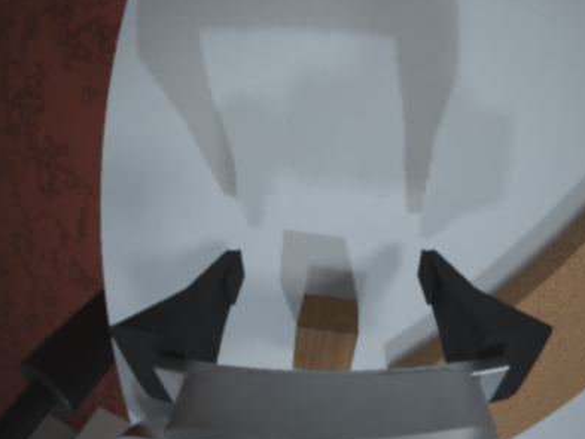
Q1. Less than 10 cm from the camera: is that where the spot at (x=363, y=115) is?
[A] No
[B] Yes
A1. [A] No

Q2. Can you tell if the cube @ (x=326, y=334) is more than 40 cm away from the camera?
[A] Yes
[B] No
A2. [B] No

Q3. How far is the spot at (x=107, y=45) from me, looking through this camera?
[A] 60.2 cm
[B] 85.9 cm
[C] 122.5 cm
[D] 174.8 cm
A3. [B] 85.9 cm

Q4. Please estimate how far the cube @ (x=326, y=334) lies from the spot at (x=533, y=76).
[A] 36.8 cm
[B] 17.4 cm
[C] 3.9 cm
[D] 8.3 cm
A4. [B] 17.4 cm

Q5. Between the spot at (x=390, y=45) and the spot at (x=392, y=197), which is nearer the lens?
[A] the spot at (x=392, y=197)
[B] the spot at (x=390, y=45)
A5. [B] the spot at (x=390, y=45)

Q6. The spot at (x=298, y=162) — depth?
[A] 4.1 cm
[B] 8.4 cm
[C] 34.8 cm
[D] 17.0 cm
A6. [D] 17.0 cm

